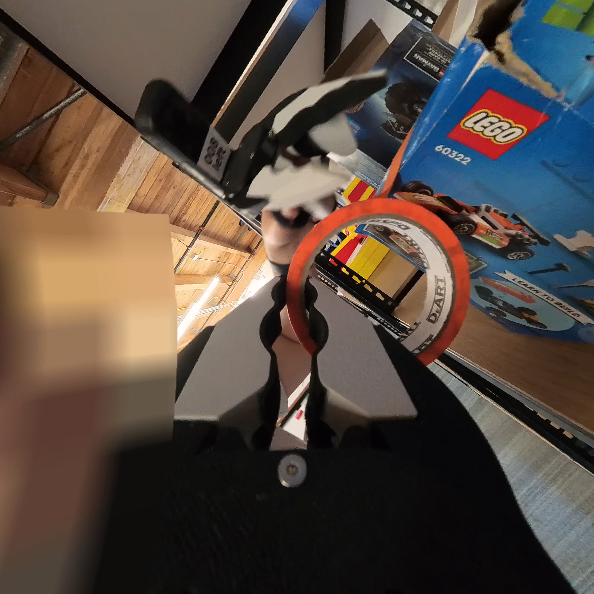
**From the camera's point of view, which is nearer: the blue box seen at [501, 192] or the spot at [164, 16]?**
The blue box seen at [501, 192]

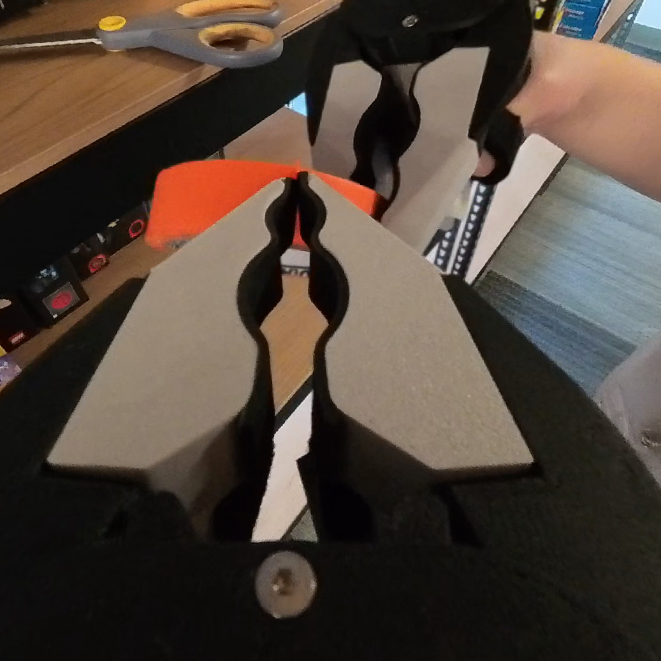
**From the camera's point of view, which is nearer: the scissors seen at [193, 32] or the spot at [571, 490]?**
The spot at [571, 490]

